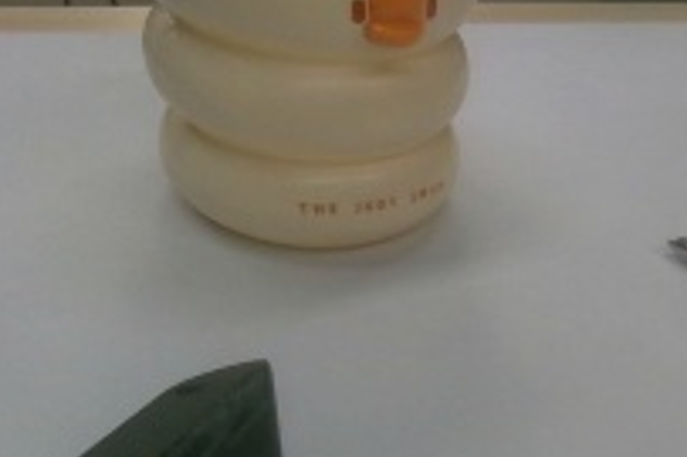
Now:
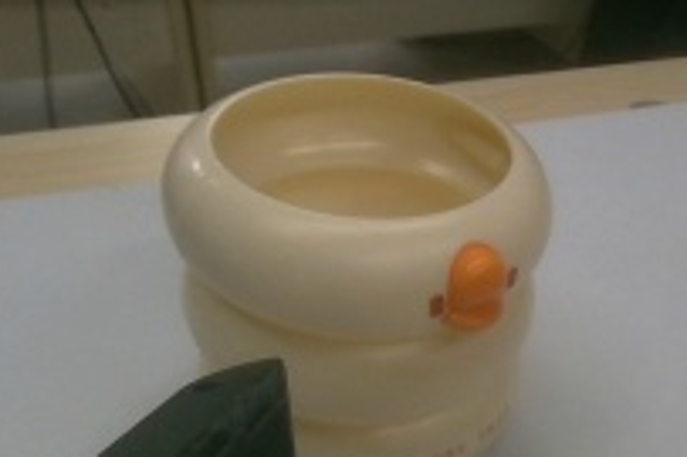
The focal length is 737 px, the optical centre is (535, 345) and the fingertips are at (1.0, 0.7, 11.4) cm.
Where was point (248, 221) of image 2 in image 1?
out of view
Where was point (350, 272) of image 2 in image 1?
out of view
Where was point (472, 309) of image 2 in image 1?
[391, 21]
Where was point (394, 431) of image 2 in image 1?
[327, 171]
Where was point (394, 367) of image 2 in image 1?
[324, 88]
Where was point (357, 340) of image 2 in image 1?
[288, 54]
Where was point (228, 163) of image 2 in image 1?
out of view
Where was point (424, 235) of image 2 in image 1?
out of view
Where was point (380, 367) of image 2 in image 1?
[311, 86]
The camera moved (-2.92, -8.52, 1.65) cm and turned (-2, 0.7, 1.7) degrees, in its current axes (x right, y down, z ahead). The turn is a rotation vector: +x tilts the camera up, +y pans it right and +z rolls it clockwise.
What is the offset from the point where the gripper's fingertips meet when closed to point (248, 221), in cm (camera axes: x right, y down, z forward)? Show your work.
In image 1: out of view, so can't triangulate
Depth by eye ≈ 17.1 cm
Right of the camera = (x − centre x) × depth ÷ focal length = (248 − 535) × 17.1 ÷ 737 = -6.7 cm
Down from the camera = (y − centre y) × depth ÷ focal length = (221 − 345) × 17.1 ÷ 737 = -2.9 cm
Offset = (right, down, depth) − fingertips = (-6.7, -2.9, 17.1) − (1.0, 0.7, 11.4) = (-7.7, -3.6, 5.7) cm
Between the fingers? no
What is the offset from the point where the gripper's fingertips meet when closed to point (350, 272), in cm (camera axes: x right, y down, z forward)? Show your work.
In image 1: out of view, so can't triangulate
Depth by eye ≈ 17.0 cm
Right of the camera = (x − centre x) × depth ÷ focal length = (350 − 535) × 17.0 ÷ 737 = -4.3 cm
Down from the camera = (y − centre y) × depth ÷ focal length = (272 − 345) × 17.0 ÷ 737 = -1.7 cm
Offset = (right, down, depth) − fingertips = (-4.3, -1.7, 17.0) − (1.0, 0.7, 11.4) = (-5.3, -2.4, 5.6) cm
Between the fingers? no
